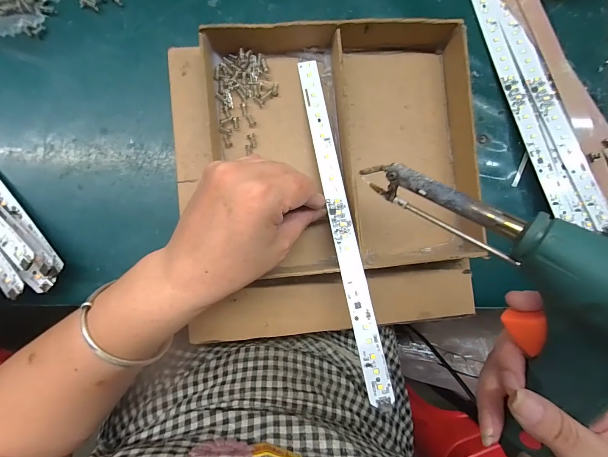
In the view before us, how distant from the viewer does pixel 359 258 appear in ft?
0.788

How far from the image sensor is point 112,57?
10.73 inches

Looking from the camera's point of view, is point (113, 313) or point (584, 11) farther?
point (584, 11)

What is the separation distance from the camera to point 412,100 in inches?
11.45

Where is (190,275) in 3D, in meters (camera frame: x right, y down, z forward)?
(-0.070, 0.029, 0.189)

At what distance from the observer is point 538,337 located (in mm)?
172

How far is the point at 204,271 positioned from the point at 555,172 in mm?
323

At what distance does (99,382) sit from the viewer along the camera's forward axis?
0.693 ft

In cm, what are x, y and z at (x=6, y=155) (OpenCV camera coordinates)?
(-25.2, -6.2, 26.0)

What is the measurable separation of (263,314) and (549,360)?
19.7 cm

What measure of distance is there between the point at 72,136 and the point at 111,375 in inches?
7.88

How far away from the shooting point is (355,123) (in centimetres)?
28.3

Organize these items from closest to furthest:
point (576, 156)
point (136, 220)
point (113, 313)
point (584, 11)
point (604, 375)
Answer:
point (604, 375)
point (113, 313)
point (136, 220)
point (576, 156)
point (584, 11)

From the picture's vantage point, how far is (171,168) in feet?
0.891

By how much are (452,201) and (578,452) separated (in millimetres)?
141

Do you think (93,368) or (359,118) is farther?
(359,118)

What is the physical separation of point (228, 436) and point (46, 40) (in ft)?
1.198

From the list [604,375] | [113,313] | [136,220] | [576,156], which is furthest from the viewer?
[576,156]

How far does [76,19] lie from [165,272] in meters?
0.255

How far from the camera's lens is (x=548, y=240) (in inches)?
5.86

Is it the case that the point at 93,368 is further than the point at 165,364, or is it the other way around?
the point at 165,364

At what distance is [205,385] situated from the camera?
0.296m

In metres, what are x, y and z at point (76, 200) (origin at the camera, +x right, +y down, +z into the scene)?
(-0.194, -0.024, 0.261)
